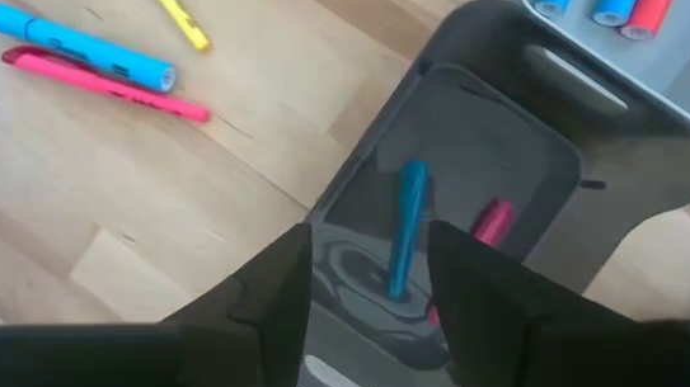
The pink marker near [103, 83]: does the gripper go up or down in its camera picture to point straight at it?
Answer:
up
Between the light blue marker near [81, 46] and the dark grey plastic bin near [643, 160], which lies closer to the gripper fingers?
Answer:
dark grey plastic bin
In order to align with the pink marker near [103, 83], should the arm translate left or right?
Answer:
left
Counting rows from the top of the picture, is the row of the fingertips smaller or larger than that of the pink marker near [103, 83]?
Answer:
larger
